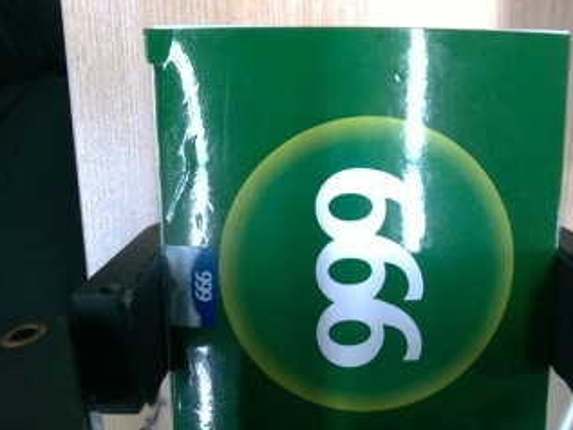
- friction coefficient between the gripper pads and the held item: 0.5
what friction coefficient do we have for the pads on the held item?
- 0.5
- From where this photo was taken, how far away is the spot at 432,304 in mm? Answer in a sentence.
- Measured from the camera, the spot at 432,304 is 74 mm away.
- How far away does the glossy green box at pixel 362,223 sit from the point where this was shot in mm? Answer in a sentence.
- In this image, the depth of the glossy green box at pixel 362,223 is roughly 73 mm.
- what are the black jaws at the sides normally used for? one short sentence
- They're used to grip and hold objects.
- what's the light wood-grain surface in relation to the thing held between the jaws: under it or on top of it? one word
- under
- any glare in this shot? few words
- yes, bright vertical streaks
